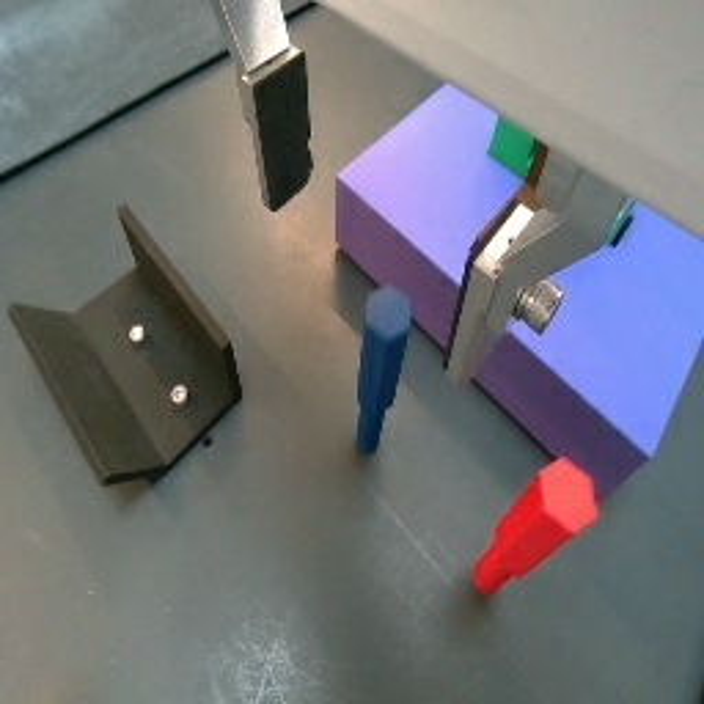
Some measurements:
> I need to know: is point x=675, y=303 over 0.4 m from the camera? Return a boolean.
false
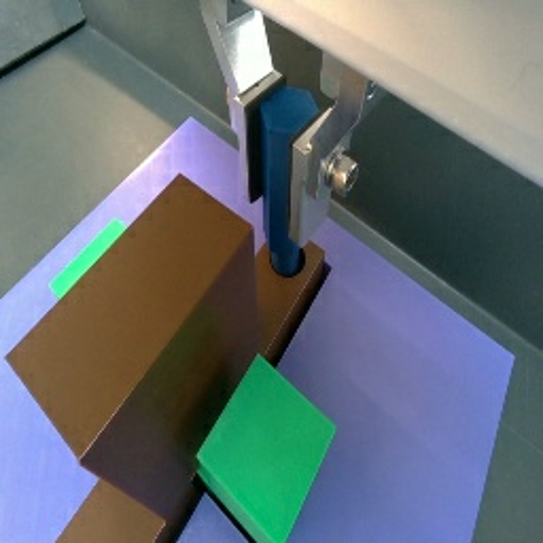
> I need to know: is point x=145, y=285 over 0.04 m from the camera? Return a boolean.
true
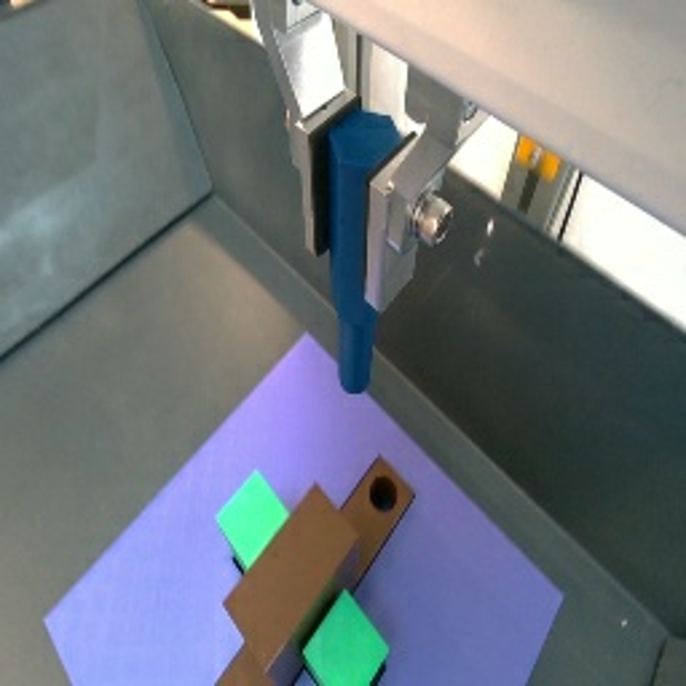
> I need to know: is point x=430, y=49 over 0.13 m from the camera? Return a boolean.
false
